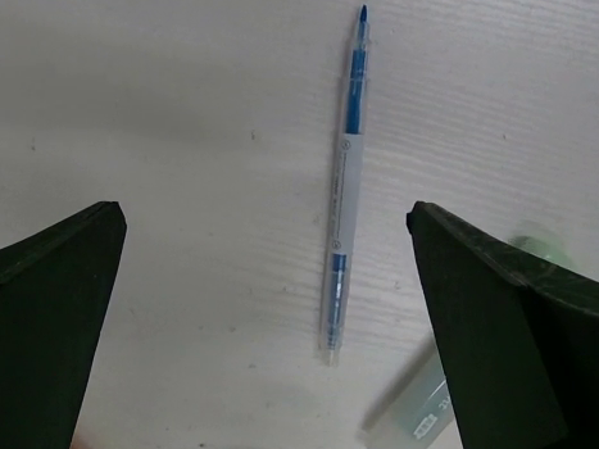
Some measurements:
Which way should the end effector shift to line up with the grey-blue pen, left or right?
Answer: right
